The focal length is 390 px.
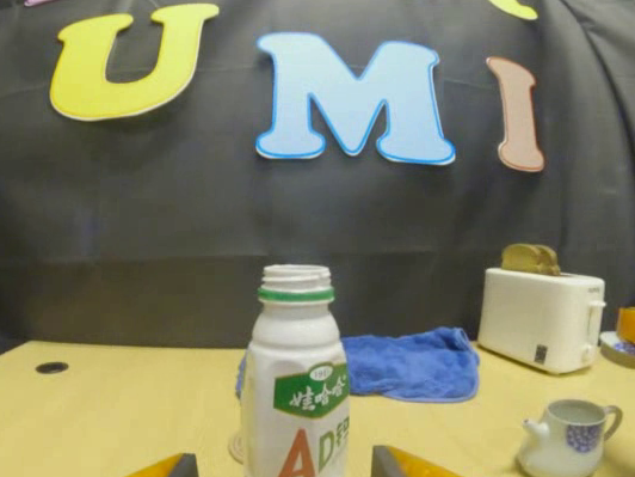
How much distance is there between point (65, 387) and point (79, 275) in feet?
0.909

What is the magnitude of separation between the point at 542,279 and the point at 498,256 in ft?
0.664

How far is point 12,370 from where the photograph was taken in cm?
47.8

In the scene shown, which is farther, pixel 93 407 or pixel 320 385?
pixel 93 407

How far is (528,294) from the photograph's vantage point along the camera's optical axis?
581mm

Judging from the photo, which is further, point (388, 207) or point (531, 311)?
point (388, 207)

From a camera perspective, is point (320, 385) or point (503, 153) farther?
point (503, 153)

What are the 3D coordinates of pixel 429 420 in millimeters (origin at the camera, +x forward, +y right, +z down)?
(394, 141, 239)

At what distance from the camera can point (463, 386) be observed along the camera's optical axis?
0.466m

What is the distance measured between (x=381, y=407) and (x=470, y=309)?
390 mm

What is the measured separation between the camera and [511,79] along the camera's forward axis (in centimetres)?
80.3

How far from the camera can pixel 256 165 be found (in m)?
0.698

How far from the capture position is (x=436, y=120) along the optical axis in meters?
0.756

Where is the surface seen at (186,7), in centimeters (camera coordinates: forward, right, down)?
(70.7, -27.6, -63.5)

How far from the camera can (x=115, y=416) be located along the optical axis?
0.372 meters

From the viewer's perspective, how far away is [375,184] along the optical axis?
0.726m

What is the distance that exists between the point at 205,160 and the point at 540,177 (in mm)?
741
